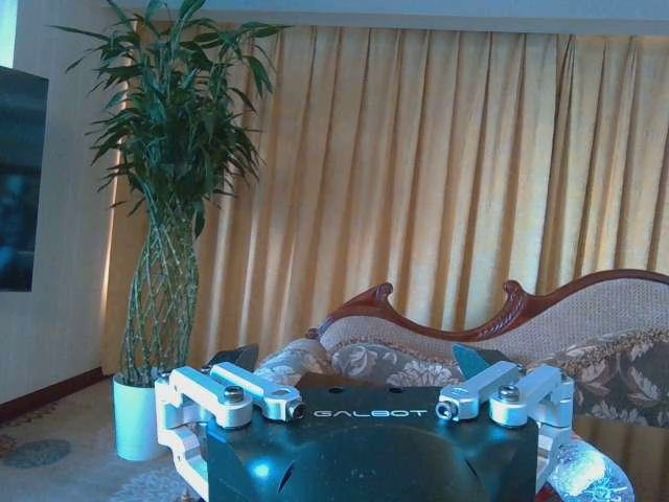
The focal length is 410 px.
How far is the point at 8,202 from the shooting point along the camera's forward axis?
1724 millimetres

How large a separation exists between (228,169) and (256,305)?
841mm

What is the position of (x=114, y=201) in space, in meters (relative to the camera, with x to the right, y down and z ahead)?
(-1.411, -0.350, 2.603)

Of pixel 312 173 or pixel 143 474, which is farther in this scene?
pixel 312 173

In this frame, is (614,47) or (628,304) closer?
(628,304)

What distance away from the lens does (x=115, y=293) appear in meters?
2.624

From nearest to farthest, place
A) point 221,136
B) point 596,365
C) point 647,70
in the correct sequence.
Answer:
point 596,365 → point 221,136 → point 647,70

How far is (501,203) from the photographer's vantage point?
2.313 meters

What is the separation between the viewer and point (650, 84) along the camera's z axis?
2.238 meters

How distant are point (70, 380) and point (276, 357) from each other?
1.622m

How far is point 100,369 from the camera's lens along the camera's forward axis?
265.1 centimetres

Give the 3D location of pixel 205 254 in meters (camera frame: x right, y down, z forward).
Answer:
(-0.813, -0.010, 2.560)

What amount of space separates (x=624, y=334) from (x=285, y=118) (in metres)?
2.039

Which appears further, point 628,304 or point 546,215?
point 546,215

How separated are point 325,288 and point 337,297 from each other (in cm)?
9.1

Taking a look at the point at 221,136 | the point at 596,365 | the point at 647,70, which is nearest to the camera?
the point at 596,365

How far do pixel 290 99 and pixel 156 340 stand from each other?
1570 millimetres

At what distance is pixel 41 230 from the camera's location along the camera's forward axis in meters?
2.134

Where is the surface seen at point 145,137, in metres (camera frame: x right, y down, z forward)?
(-0.813, -0.508, 1.749)

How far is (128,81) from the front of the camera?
1.980 metres

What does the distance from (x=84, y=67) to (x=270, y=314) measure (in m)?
1.709

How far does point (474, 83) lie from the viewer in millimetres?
2344

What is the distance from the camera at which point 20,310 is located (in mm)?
2066
